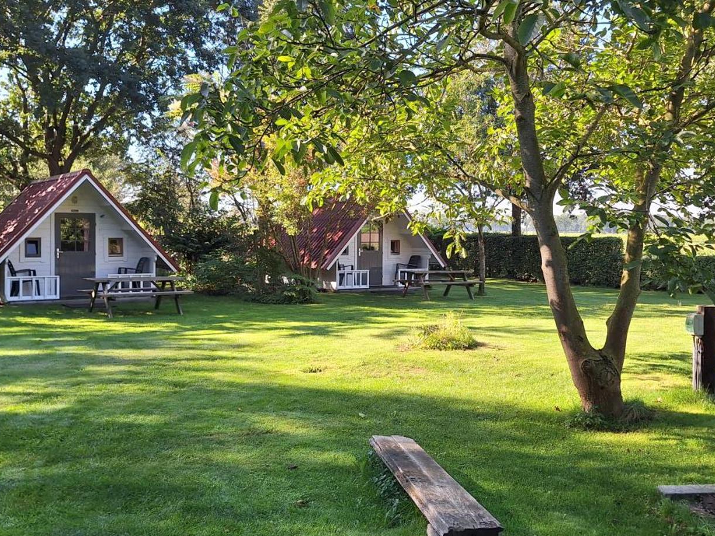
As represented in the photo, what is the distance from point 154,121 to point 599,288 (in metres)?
18.9

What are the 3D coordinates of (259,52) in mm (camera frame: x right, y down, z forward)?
(-661, -1478, 4929)

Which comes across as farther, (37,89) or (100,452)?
(37,89)

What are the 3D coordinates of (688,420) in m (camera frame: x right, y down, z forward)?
(3.93, 1.82, 8.14)

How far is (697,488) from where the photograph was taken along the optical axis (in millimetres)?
5779

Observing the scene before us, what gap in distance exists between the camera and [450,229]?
32.2 ft

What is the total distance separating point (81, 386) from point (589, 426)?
648cm

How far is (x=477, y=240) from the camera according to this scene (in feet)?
102

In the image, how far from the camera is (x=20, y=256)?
20704 millimetres

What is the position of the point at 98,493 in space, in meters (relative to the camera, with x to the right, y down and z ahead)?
(-2.00, 1.75, 5.81)

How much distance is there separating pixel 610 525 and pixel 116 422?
5.19 m

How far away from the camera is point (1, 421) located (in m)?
7.93

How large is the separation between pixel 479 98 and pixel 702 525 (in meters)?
27.2

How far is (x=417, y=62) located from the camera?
5903 mm

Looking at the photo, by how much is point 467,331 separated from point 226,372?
5.49 metres

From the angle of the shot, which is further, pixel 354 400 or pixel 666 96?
pixel 354 400

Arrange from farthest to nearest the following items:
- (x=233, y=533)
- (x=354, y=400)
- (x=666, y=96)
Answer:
(x=354, y=400), (x=666, y=96), (x=233, y=533)

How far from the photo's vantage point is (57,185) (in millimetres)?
21127

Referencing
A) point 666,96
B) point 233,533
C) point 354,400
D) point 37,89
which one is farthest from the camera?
point 37,89

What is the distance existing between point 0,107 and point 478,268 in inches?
805

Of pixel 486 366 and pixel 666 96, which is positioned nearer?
pixel 666 96

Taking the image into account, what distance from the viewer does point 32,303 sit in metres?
20.6

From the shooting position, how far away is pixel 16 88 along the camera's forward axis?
26.7 metres
